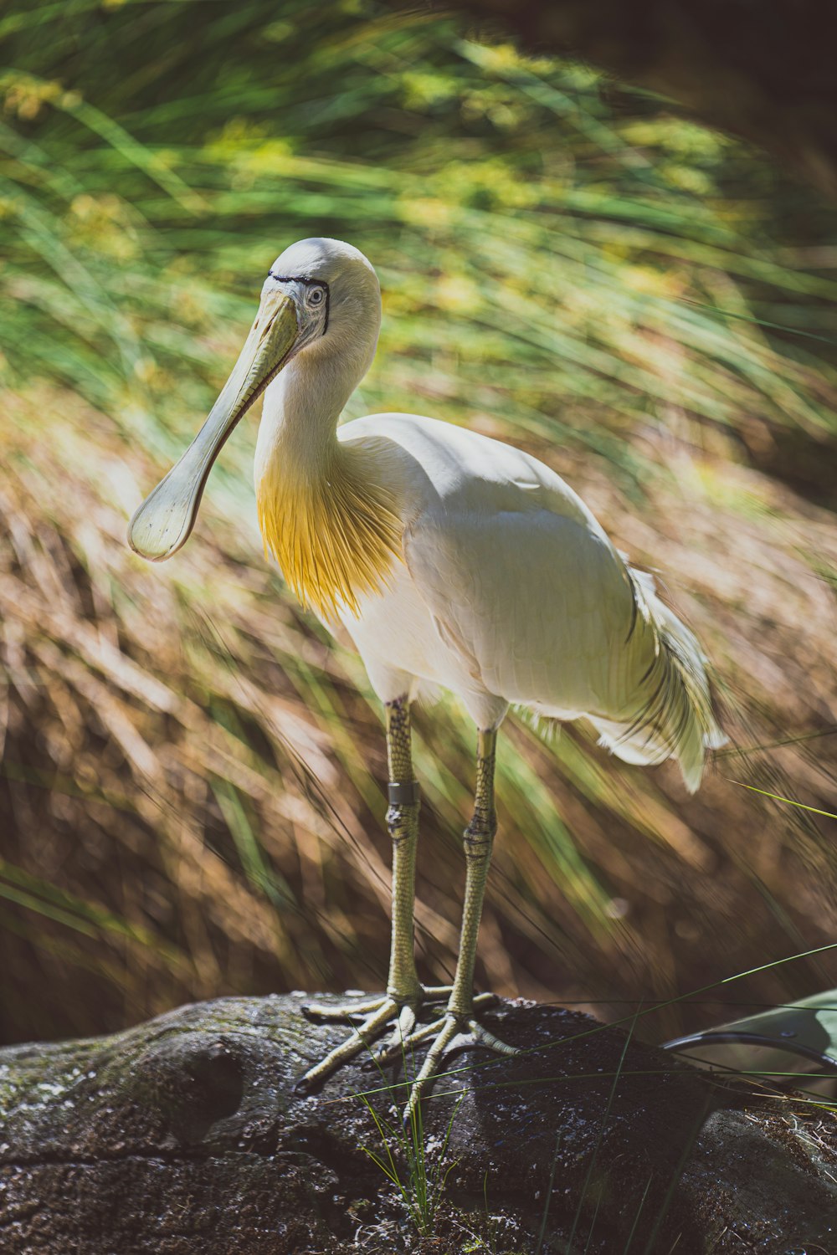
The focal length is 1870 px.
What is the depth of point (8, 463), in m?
2.086
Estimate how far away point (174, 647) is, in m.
1.994
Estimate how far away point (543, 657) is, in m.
1.462
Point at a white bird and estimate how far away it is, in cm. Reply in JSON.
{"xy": [430, 590], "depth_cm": 140.7}
